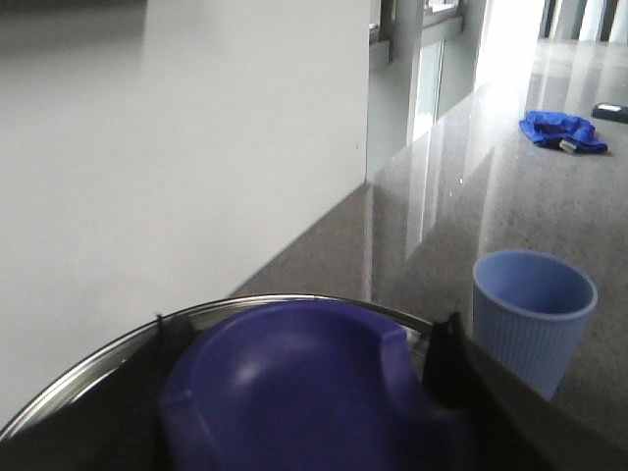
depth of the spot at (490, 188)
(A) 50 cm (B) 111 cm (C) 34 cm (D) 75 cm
D
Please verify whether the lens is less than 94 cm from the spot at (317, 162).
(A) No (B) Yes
B
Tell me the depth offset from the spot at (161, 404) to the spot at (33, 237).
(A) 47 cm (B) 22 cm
B
